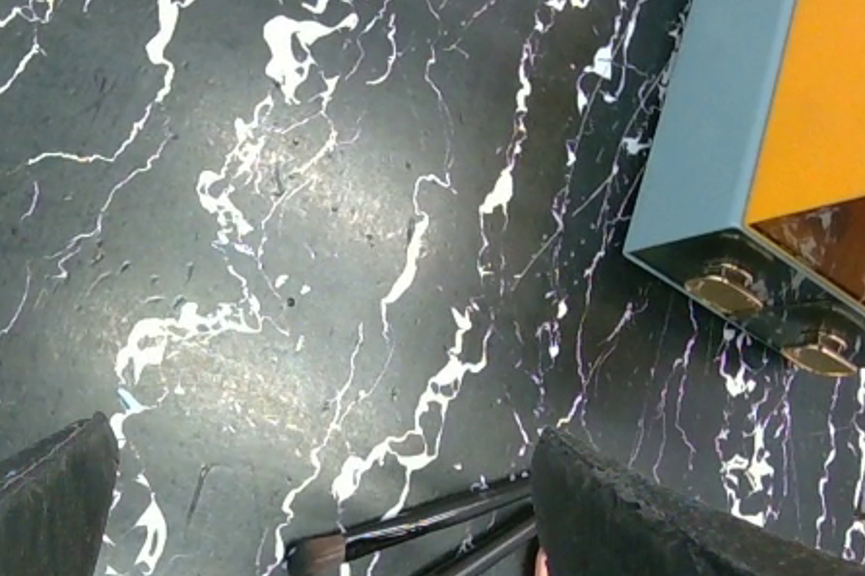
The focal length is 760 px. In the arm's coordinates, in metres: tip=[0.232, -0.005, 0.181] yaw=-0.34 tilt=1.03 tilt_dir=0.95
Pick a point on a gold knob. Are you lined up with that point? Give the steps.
Gold knob: pixel (722, 288)
Spot straight below the gripper: (144, 424)
Offset right in the image ~ 0.279 m
Offset up in the image ~ 0.070 m
Image right, in the arm's axes = (cos(yaw), sin(yaw)) = (cos(-0.34), sin(-0.34)) = (0.943, -0.333)
Image up, in the arm's axes = (-sin(yaw), cos(yaw)) = (0.333, 0.943)
Move = offset right * image right + offset up * image up = 0.279 * (0.943, -0.333) + 0.070 * (0.333, 0.943) = (0.286, -0.027) m
Target = tip + move = (0.232, -0.005) + (0.286, -0.027) = (0.518, -0.032) m
Length of the move = sqrt(0.286**2 + (-0.027)**2) = 0.287 m
Lined up (within 0.02 m)? 0.287 >= 0.02, so no
